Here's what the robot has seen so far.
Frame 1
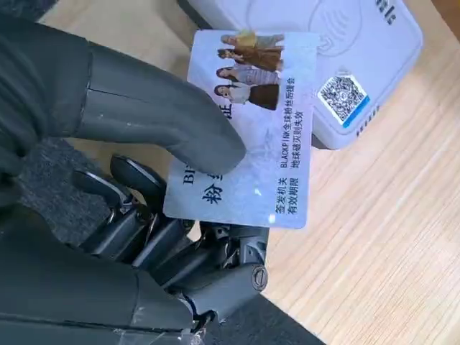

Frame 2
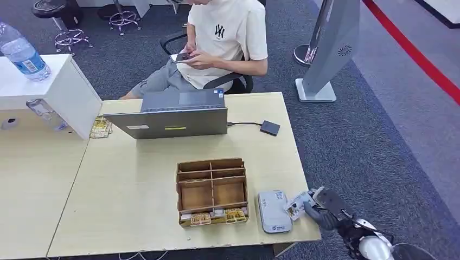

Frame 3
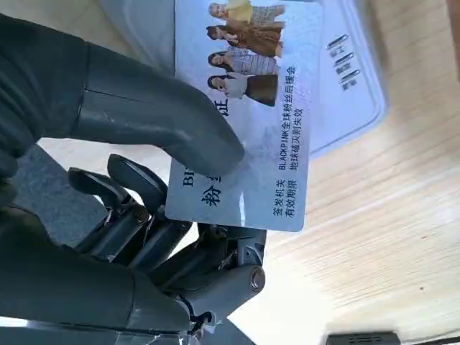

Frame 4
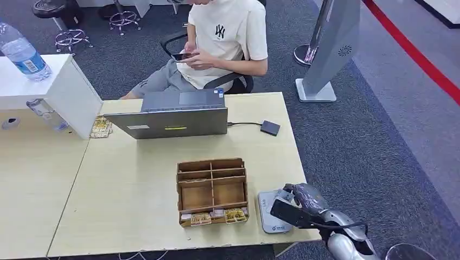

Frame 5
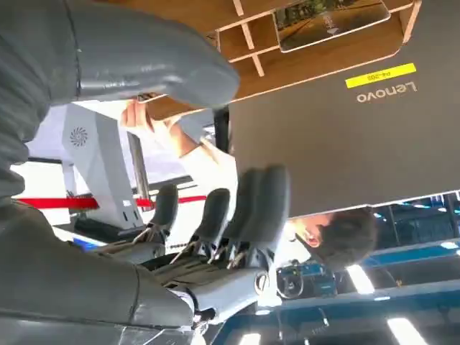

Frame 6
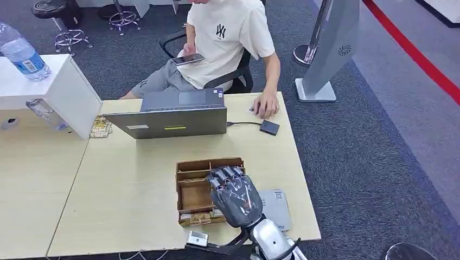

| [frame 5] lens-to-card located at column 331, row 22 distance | 0.163 metres |
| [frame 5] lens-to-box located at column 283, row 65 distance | 0.222 metres |
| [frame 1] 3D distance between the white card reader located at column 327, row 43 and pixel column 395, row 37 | 0.045 metres |
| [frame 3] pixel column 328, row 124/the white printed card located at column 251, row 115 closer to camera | the white printed card located at column 251, row 115 |
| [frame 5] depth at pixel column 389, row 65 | 0.348 metres |
